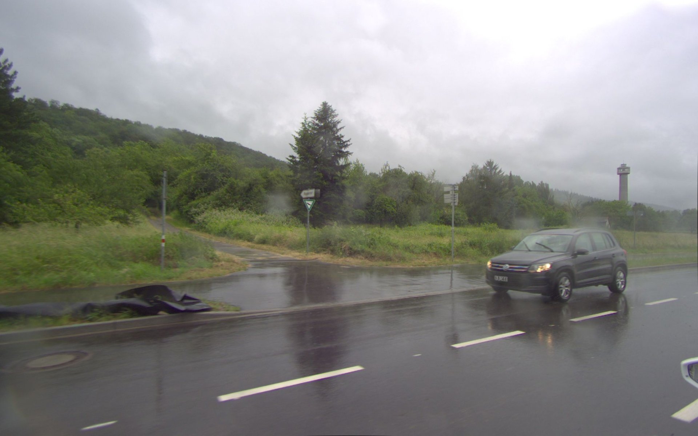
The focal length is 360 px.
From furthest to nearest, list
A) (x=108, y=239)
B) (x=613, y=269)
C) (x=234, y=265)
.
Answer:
(x=234, y=265)
(x=108, y=239)
(x=613, y=269)

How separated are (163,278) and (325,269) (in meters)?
8.65

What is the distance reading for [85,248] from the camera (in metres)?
9.48

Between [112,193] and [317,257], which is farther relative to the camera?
[112,193]

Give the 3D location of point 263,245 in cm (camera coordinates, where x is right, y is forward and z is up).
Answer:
(-507, 2055, -137)

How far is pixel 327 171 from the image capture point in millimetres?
47612

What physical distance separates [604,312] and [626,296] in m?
3.77

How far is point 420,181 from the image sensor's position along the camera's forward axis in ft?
220

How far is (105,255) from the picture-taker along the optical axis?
31.9 ft

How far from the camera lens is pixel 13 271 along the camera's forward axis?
330 inches

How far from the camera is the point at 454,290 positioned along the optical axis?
9.82 m

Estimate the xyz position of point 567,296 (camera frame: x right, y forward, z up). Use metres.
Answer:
(5.07, 8.40, -1.71)

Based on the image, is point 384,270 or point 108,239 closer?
point 108,239

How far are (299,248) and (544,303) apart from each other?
12288 millimetres

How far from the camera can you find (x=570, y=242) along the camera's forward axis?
1109 cm

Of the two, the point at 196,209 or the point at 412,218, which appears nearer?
the point at 196,209

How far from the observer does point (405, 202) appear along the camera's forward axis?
66567 mm

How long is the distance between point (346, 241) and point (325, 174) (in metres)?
34.8

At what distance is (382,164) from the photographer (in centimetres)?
7464

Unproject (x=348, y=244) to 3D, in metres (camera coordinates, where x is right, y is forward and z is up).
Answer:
(-0.16, 15.99, -1.03)

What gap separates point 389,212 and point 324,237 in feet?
139

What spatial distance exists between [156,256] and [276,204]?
4327 centimetres

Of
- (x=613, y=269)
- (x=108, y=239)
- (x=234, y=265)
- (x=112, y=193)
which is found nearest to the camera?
(x=613, y=269)
